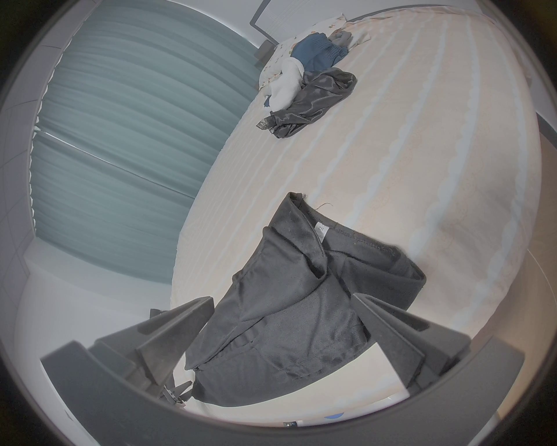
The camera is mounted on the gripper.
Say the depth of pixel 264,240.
Approximately 9.5 inches
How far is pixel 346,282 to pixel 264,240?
Approximately 5.7 inches
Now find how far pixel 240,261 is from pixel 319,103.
Approximately 14.8 inches
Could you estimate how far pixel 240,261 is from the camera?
Approximately 12.6 inches
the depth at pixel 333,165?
Approximately 8.5 inches
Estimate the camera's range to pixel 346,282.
Approximately 5.2 inches
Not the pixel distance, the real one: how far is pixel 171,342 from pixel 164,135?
Approximately 66.7 inches
